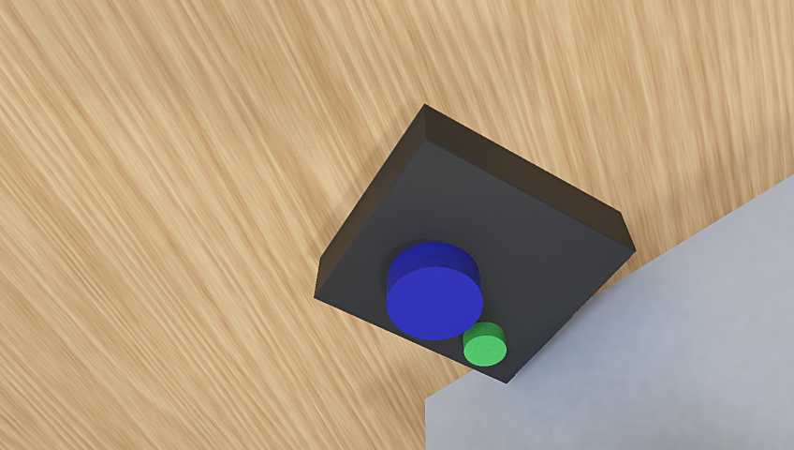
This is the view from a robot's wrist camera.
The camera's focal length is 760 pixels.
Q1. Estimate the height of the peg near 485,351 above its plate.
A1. 0.7 centimeters

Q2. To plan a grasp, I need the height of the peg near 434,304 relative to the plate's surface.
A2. 1.4 centimeters

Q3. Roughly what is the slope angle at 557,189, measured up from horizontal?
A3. 90 degrees

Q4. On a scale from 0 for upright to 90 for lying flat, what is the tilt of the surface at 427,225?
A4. 90 degrees

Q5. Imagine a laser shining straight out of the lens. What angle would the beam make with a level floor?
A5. 55 degrees

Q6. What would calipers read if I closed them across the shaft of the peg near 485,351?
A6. 1.5 centimeters

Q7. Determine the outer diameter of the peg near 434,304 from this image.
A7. 3.2 centimeters

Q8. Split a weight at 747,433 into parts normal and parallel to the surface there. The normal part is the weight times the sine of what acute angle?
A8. 0 degrees

